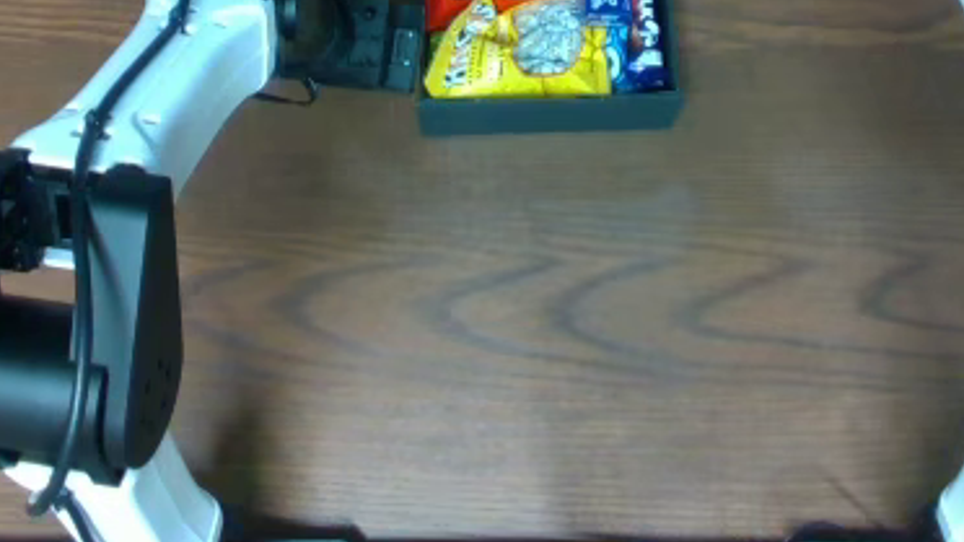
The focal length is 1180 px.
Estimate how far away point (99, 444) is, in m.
0.473
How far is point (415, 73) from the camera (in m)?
0.837
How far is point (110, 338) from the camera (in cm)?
46.5
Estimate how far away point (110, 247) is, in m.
0.462
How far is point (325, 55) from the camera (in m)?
0.792
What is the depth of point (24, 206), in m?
0.494
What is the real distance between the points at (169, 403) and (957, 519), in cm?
43.7
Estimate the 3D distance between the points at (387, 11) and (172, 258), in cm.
35.4
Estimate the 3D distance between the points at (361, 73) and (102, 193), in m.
0.365
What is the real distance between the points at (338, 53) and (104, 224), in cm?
35.7
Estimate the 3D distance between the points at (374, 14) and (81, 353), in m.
0.398
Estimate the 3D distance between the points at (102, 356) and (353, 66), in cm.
38.2
